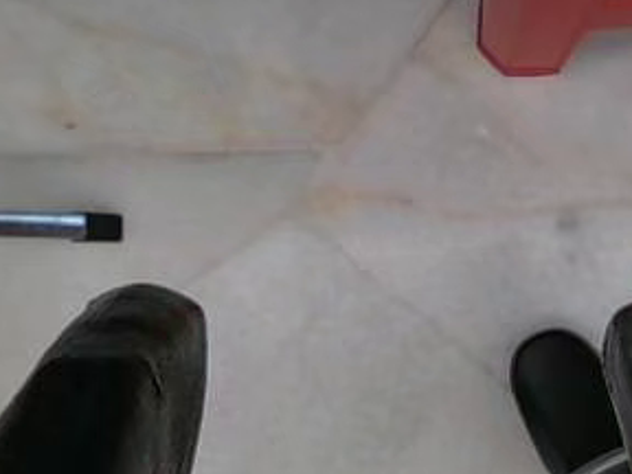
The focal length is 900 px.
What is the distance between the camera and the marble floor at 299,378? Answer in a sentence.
The marble floor at 299,378 lies at roughly 26.8 inches from the camera.
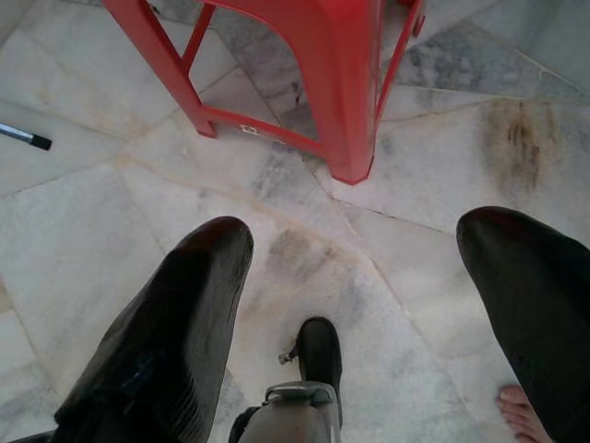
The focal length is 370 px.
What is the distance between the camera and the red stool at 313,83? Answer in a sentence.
The red stool at 313,83 lies at roughly 14.0 inches from the camera.
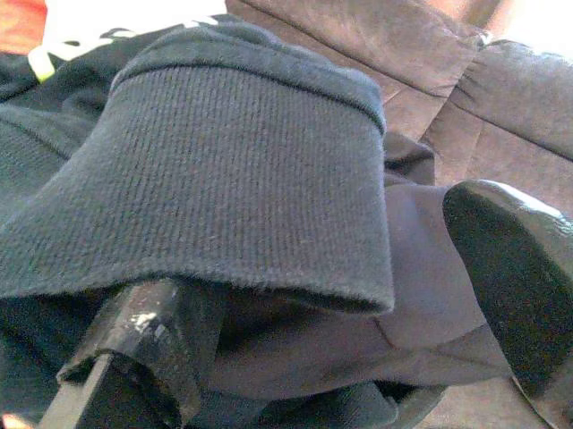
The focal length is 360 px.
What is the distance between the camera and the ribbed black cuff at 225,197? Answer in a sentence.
The ribbed black cuff at 225,197 lies at roughly 2.9 inches from the camera.
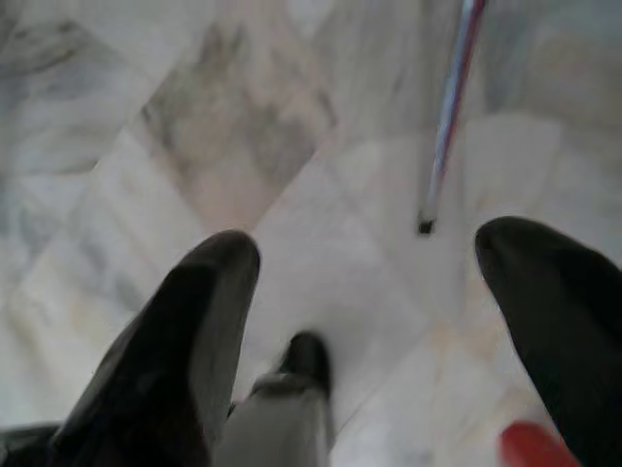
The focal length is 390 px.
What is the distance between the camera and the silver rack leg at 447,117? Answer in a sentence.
The silver rack leg at 447,117 lies at roughly 18.0 inches from the camera.
